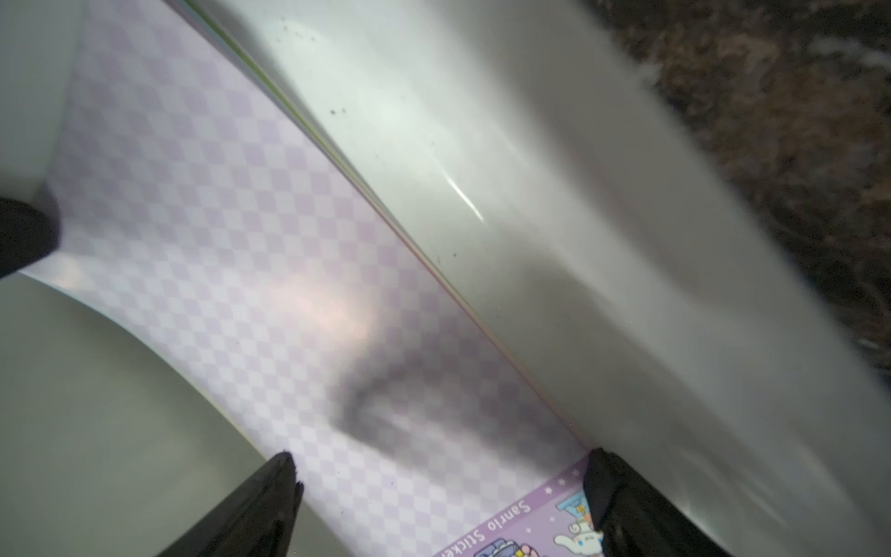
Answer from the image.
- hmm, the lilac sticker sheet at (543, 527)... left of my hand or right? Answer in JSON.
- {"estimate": "right"}
